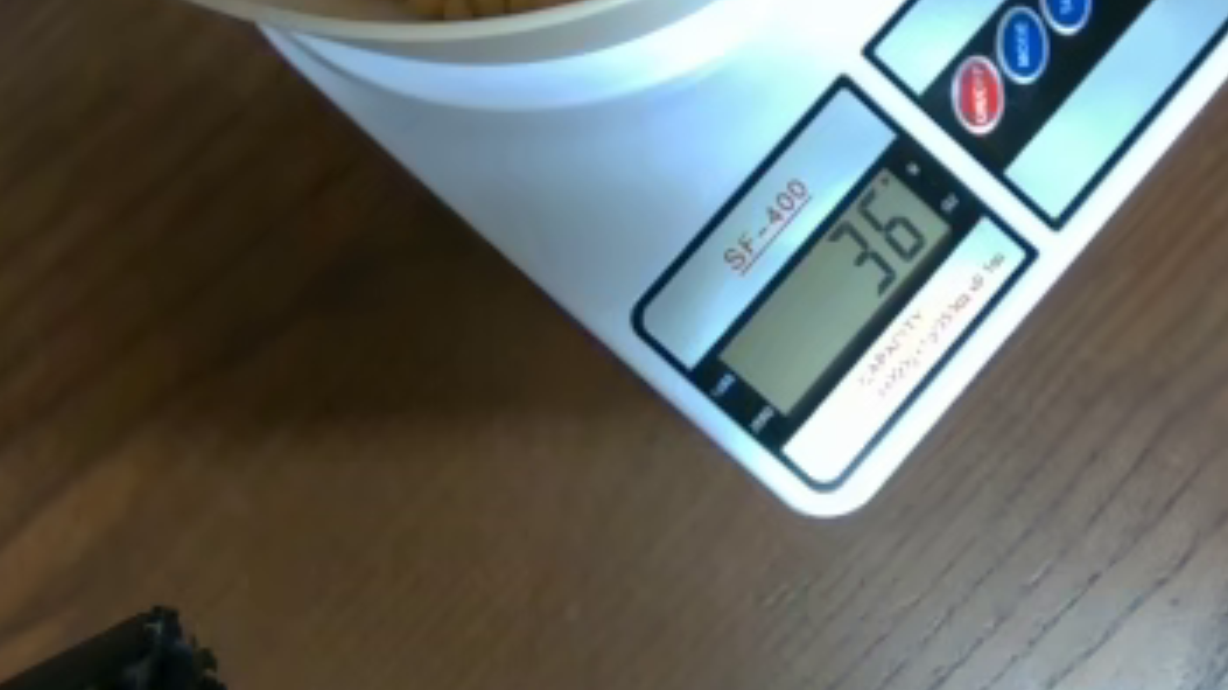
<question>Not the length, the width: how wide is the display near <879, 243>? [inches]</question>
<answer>The display near <879, 243>: about 0.7 inches.</answer>
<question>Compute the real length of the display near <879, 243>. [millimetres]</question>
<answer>Somewhere around 52 millimetres.</answer>
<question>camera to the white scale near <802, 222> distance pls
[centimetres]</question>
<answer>It's about 23.7 centimetres away.</answer>
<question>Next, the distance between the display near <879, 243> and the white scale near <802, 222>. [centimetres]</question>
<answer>It's about 1.7 centimetres.</answer>
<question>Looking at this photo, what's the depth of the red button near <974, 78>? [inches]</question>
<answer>Its depth is about 9.5 inches.</answer>
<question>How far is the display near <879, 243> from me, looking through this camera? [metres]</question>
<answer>It's 0.238 metres away.</answer>
